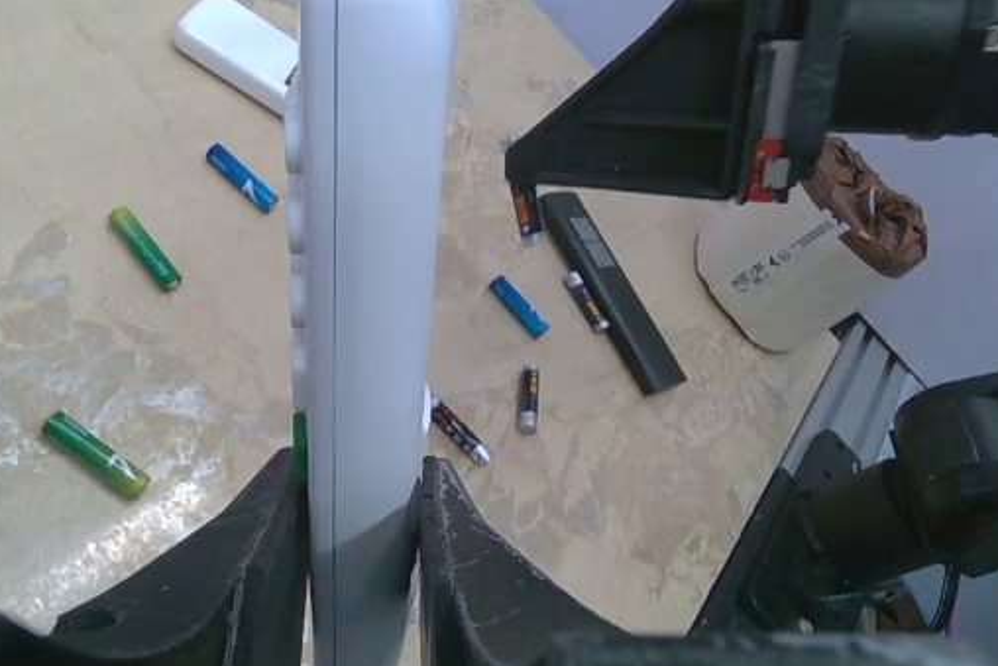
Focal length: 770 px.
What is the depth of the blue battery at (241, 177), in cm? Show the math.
Physical size: about 4.2 cm
Opposite edges: (211, 150), (272, 206)
Apparent size = sqrt((272 - 211)^2 + (206 - 150)^2) = 83 px
Distance = focal length * physical size / apparent size = 770 * 4.2 / 83 = 39.0 cm
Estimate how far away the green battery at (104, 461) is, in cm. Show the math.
Physical size: about 4.3 cm
Opposite edges: (47, 418), (142, 491)
Apparent size = sqrt((142 - 47)^2 + (491 - 418)^2) = 120 px
Distance = focal length * physical size / apparent size = 770 * 4.3 / 120 = 27.6 cm
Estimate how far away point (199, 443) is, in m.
0.31
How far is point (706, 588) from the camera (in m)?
0.42
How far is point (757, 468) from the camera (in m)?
0.50
